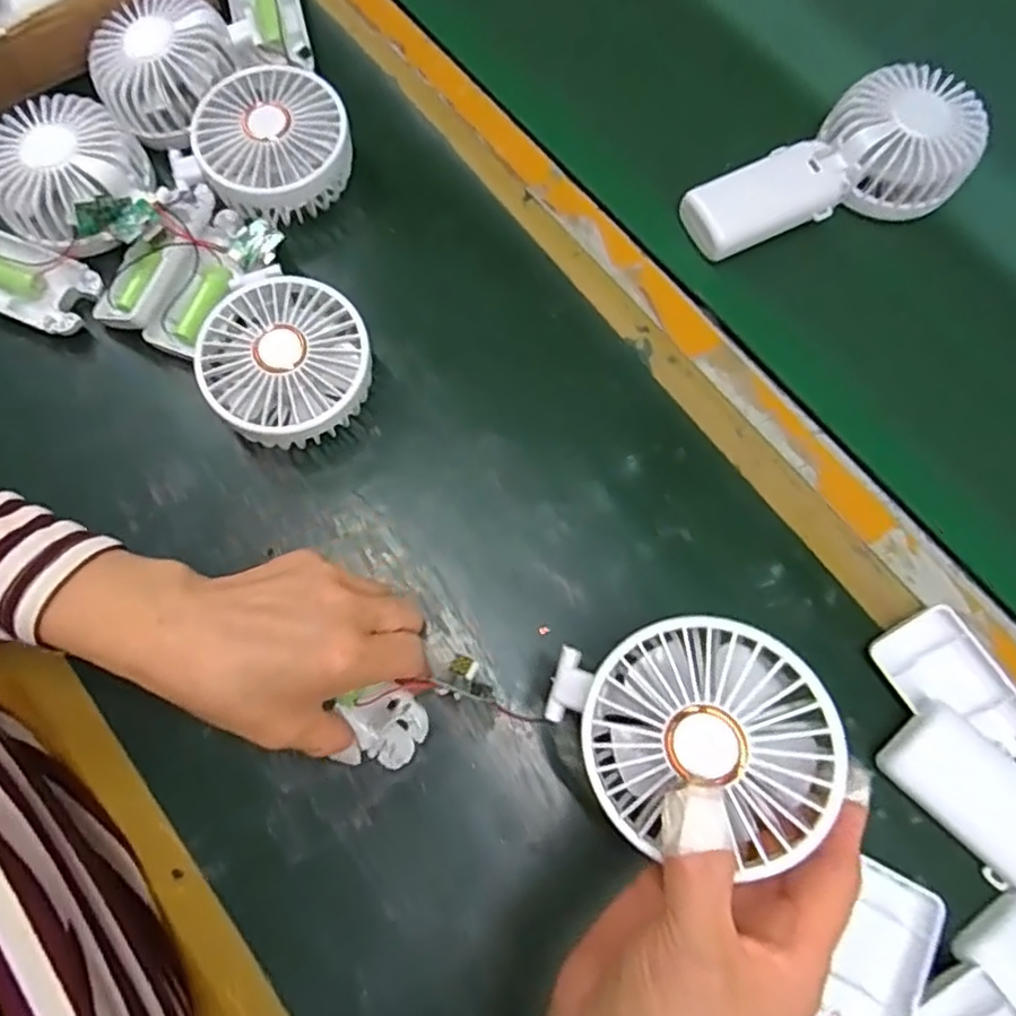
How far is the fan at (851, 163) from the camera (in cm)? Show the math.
Endpoints: (710, 262), (973, 91)
Physical span: about 18.7 cm
Span in the image = sqrt((973 - 710)^2 + (262 - 91)^2) = 314 px
Focal length: about 710 px
Distance = focal length * physical span / span in the image = 710 * 18.7 / 314 = 42.3 cm
